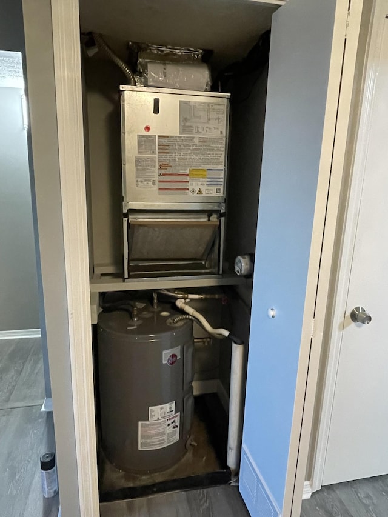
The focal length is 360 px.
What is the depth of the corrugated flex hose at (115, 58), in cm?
155.7
